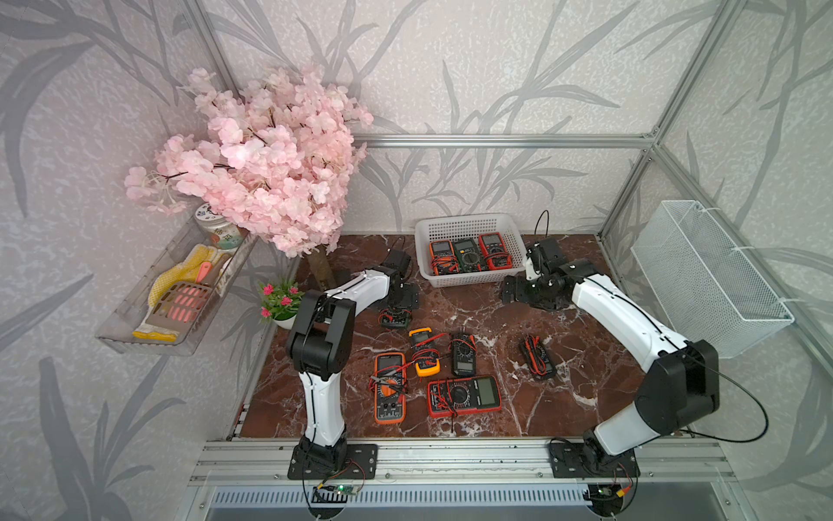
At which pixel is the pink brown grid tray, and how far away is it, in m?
(182, 304), 0.616 m
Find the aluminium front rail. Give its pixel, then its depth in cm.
(516, 465), 75.2 cm
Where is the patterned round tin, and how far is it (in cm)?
(224, 234), 72.3 cm
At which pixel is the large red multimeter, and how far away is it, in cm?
(446, 397), 81.1 cm
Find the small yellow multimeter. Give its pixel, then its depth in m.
(428, 364), 0.860 m
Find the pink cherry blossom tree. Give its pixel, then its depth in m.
(279, 157), 0.538 m
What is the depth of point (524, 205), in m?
1.183
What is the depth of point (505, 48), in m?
0.799
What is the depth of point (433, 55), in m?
0.811
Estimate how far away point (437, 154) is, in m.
1.025
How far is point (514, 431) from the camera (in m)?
0.799
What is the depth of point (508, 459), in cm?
76.7
